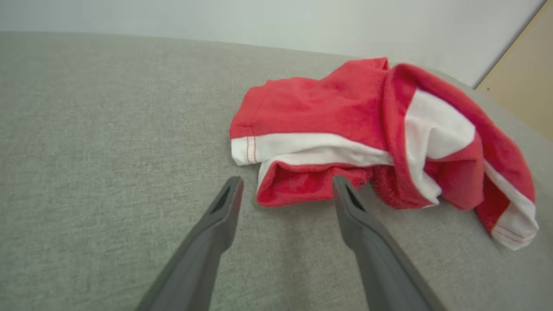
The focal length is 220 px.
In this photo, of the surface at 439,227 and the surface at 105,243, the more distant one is the surface at 439,227.
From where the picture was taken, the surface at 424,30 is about 74.6 cm away.
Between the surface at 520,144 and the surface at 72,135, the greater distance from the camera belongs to the surface at 520,144.
